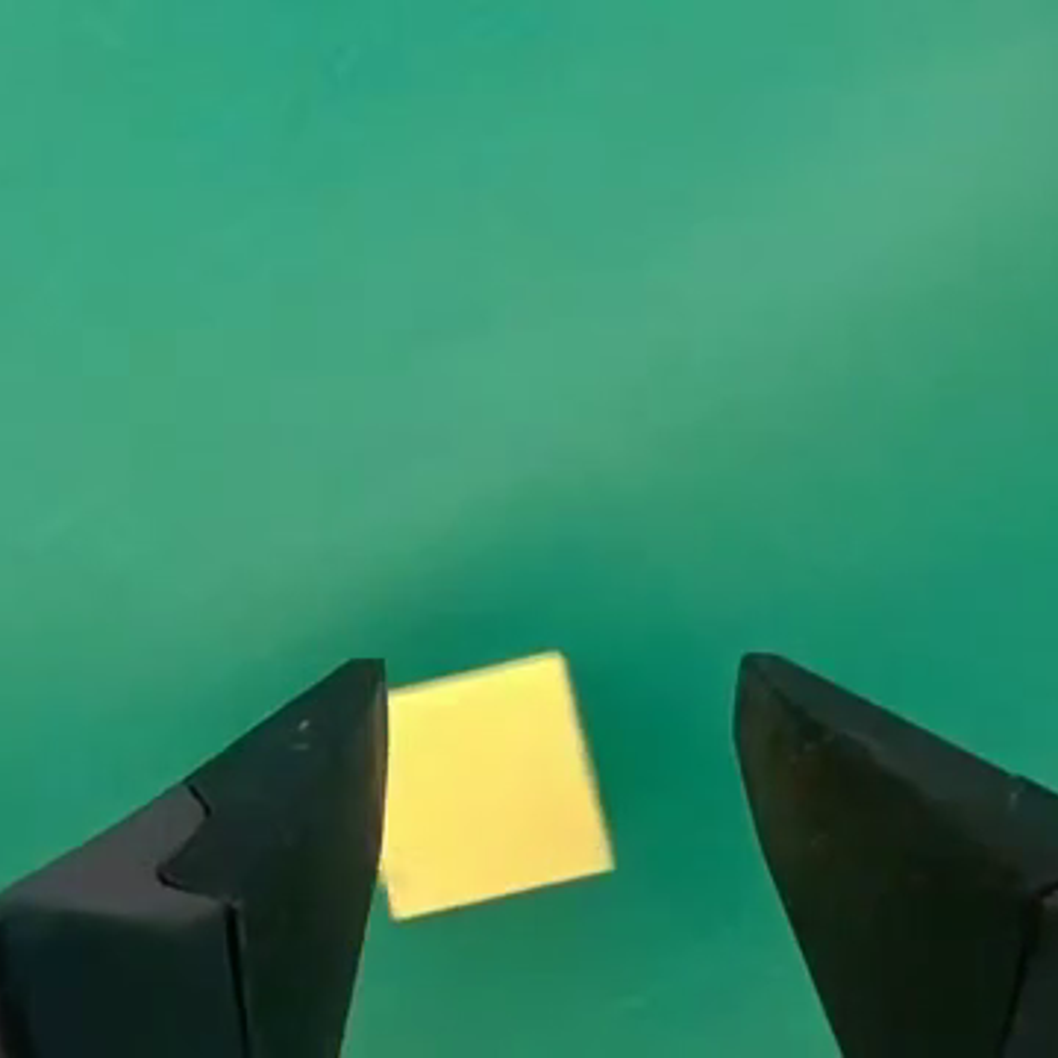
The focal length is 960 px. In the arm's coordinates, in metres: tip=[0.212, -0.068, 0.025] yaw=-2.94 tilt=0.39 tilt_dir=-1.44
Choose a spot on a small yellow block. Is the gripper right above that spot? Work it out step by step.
Small yellow block: at (495, 806)
Spot straight below the gripper: (536, 682)
Gap right in the image ≈ -0.005 m
Gap up in the image ≈ -0.016 m
Image right, in the arm's axes = (cos(yaw), sin(yaw)) = (cos(-2.94), sin(-2.94)) = (-0.980, -0.200)
Image up, in the arm's axes = (-sin(yaw), cos(yaw)) = (0.200, -0.980)
Move = gap right × image right + gap up × image up = -0.005 × (-0.980, -0.200) + (-0.016) × (0.200, -0.980) = (0.002, 0.017) m
New position = tip + move = (0.212, -0.068) + (0.002, 0.017) = (0.214, -0.051) m
Distance to move = √(0.002² + 0.017²) = 0.017 m
Lined up (within 0.02 m)? 0.017 < 0.02, so yes
